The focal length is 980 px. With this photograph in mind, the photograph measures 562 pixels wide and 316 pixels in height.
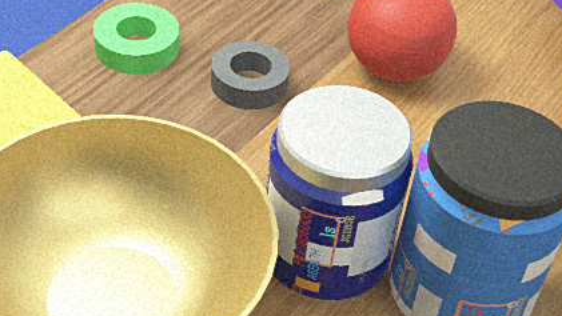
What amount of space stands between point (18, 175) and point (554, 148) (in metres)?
0.317

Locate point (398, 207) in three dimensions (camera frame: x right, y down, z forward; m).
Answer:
(0.067, 0.028, 0.568)

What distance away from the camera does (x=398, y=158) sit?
54.3cm

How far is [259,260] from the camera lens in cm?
56.7

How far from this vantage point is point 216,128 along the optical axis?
0.712 m

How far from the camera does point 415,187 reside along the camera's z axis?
55.0 cm

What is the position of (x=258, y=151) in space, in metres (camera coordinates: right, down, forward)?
(-0.016, -0.005, 0.696)

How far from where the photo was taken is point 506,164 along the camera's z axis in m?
0.524

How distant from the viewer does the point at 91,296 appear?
1.933 ft

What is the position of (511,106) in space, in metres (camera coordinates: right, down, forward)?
(0.130, -0.030, 0.558)

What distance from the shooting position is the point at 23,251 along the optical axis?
59.7cm

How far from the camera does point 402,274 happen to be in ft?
1.925

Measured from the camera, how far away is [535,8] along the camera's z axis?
33.47 inches

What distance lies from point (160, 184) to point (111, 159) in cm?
3.6
